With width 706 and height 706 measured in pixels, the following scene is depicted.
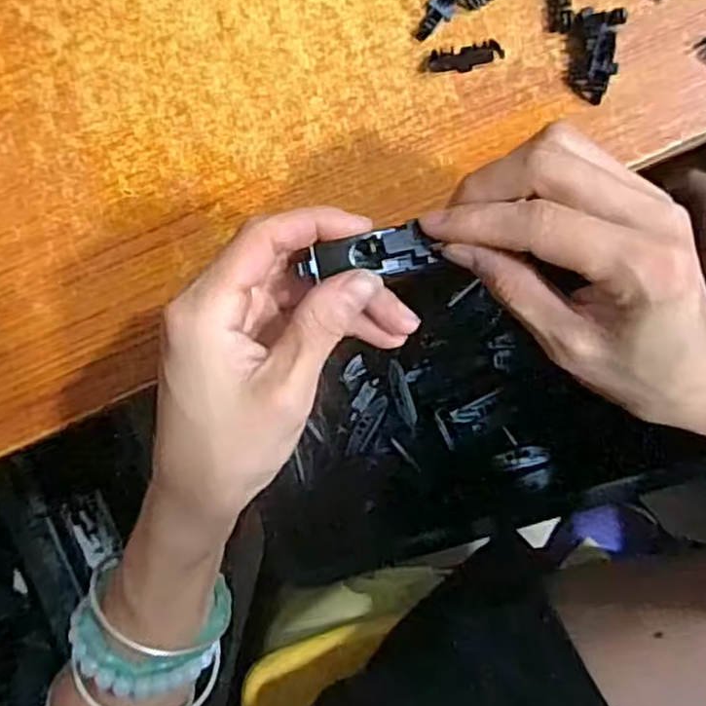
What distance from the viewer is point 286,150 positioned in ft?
1.141

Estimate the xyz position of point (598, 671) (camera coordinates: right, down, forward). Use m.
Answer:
(0.118, 0.151, 0.374)

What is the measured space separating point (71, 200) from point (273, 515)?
1.459 feet

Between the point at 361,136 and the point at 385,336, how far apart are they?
0.114 metres

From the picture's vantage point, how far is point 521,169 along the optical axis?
23.4 cm

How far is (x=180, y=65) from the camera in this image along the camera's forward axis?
0.349 m

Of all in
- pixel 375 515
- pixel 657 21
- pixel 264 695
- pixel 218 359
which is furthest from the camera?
pixel 375 515

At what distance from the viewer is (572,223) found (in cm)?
22.8

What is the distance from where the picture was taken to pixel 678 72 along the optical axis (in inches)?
13.17

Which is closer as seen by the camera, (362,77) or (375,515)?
(362,77)

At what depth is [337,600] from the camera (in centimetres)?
61.8

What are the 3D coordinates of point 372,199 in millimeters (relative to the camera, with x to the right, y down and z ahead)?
(9, -75, 347)

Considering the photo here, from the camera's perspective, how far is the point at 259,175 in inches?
13.77

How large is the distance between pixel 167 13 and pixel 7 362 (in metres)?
0.188

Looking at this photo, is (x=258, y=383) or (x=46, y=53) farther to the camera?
(x=46, y=53)

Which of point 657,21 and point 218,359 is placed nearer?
point 218,359

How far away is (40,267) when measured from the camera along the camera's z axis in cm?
35.7

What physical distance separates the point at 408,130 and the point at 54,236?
7.11 inches

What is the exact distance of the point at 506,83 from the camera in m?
0.340

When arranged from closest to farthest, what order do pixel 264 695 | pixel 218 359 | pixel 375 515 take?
pixel 218 359, pixel 264 695, pixel 375 515

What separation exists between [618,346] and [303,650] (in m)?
0.410

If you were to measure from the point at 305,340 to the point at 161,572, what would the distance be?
0.104m

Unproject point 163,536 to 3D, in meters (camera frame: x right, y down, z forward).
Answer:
(-0.068, 0.064, 0.275)
